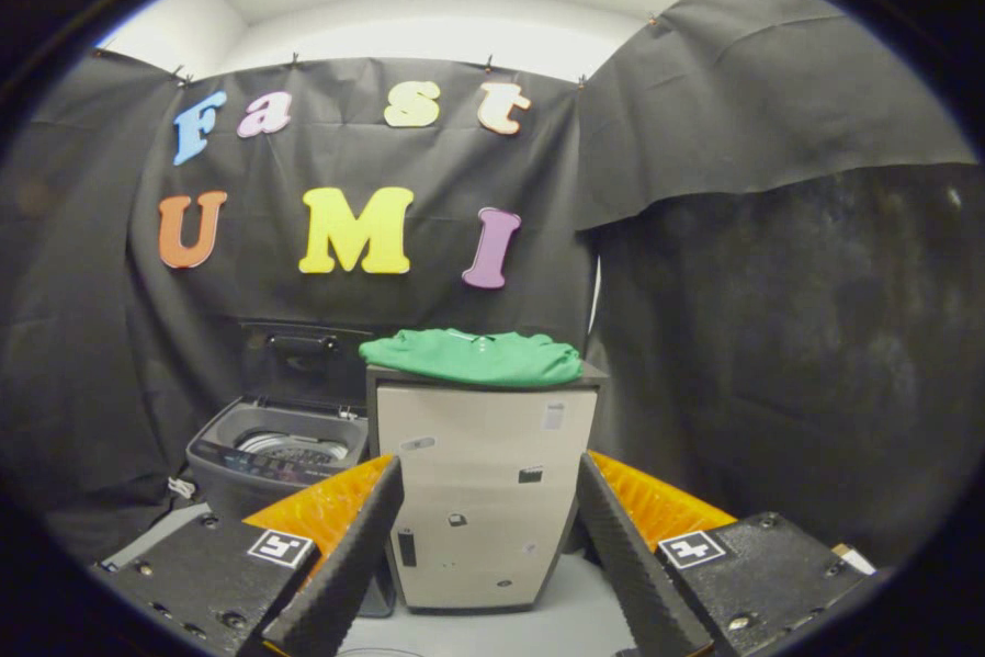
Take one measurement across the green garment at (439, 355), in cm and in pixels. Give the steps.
Real size ~ 35.0 cm
Opposite edges: (360, 352), (582, 363)
Apparent size = sqrt((582 - 360)**2 + (363 - 352)**2) = 222 px
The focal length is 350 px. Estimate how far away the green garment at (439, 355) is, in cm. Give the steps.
Depth = focal length * real size / apparent size = 350 * 35.0 / 222 = 55.2 cm
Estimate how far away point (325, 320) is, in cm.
105.9
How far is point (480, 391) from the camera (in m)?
0.514
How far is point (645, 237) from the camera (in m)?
0.871
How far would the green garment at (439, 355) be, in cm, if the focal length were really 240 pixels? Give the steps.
Depth = focal length * real size / apparent size = 240 * 35.0 / 222 = 37.8 cm
